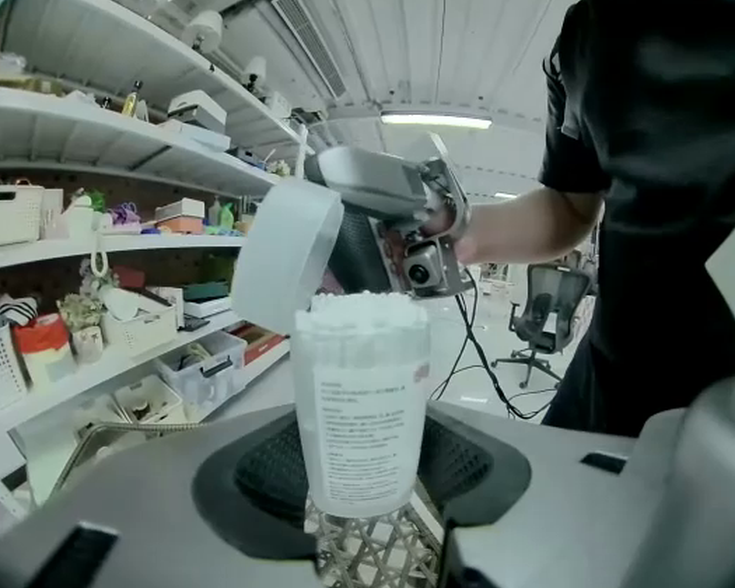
How far is the surface at [251, 203] from where the picture was taken, in m? Answer: Around 1.74 m.
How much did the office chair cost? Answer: The photo can't show what the chair cost, so I can't tell.
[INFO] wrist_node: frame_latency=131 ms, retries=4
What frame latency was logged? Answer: The logged frame latency was 131 ms.
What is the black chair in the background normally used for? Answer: It is normally used for sitting on, such as at a desk.
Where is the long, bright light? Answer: On the ceiling
So is the spot at [360, 410] further from the camera than 0.1 m, would you say? True or false? Answer: False.
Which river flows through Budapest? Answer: The Danube
